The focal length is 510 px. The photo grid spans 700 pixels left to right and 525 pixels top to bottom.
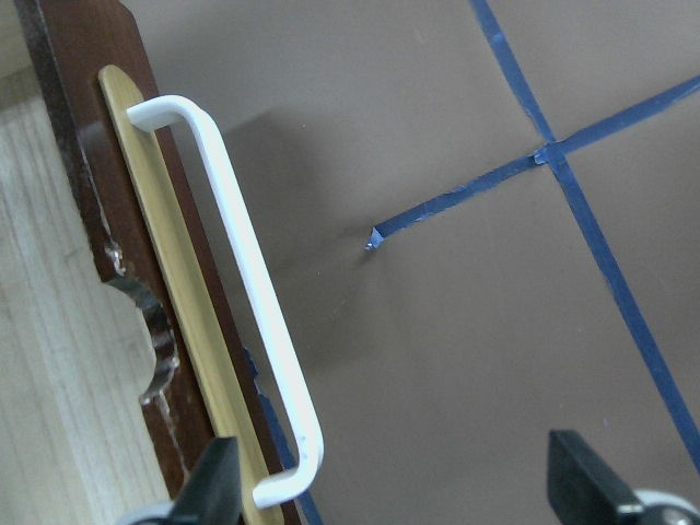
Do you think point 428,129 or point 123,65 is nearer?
point 123,65

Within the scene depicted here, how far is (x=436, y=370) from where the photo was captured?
1.055 feet

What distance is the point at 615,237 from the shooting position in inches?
11.71

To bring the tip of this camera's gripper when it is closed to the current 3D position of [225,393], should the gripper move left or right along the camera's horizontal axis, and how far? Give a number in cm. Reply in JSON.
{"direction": "left", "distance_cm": 6.2}

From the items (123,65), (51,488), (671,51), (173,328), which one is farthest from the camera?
(671,51)

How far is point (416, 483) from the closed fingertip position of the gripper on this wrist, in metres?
0.19

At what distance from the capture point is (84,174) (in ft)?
0.56

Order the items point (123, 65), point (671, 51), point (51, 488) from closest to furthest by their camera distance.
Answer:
point (123, 65) → point (51, 488) → point (671, 51)

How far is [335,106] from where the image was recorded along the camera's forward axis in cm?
33.4

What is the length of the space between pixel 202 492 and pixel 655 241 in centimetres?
28.1

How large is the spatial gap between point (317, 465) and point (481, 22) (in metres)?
0.27

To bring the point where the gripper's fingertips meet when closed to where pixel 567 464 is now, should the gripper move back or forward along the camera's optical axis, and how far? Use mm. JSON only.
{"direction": "back", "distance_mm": 27}

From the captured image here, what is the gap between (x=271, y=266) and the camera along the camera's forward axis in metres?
0.35

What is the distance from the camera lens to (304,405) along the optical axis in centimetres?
19.4

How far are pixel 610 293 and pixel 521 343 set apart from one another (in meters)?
0.06

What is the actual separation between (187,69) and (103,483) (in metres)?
0.27

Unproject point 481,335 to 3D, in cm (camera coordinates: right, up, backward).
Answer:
(7.8, -4.7, -31.5)

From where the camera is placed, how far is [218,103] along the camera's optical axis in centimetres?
35.3

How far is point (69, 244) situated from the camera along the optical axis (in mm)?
246

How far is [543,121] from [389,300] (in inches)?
5.68

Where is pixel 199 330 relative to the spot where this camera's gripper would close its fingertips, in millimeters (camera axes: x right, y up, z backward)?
(-72, 32, -38)

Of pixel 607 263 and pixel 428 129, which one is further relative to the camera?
pixel 428 129

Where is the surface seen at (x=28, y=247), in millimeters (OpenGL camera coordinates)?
(-162, 6, -249)

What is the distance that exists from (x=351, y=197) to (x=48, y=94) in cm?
19.1

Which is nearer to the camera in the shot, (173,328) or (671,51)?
(173,328)

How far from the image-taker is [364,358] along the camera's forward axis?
332mm

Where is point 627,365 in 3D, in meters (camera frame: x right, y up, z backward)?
(0.159, -0.063, -0.297)
